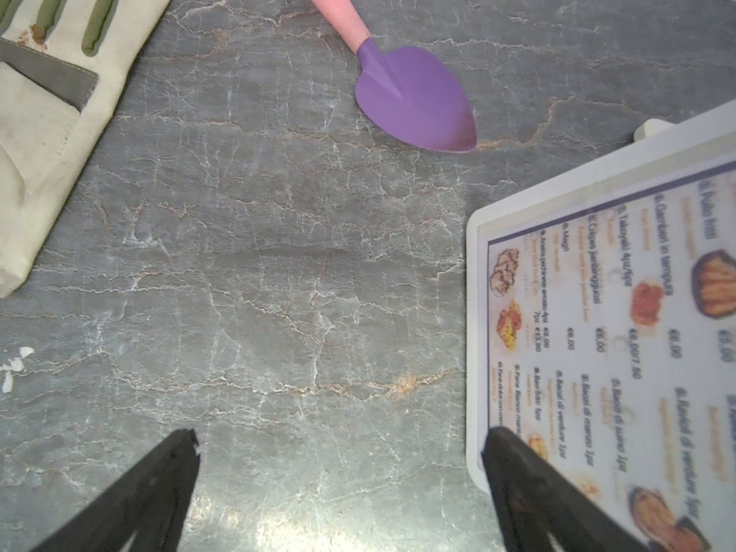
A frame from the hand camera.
Q1. Would the centre of the photo get closer to the work glove near (8, 113) if the work glove near (8, 113) were nudged slightly leftward?
A1. no

Q2. Trimming the image from the bottom edge upward, which of the work glove near (8, 113) or the pink handle near (346, 27) stays visible longer?
A2. the pink handle

Q3. If a robot sorting these two by position mixed up its rule and ordered them left-to-right instead of right-to-left, which comes first, the work glove near (8, 113) or the pink handle near (346, 27)?
A3. the work glove

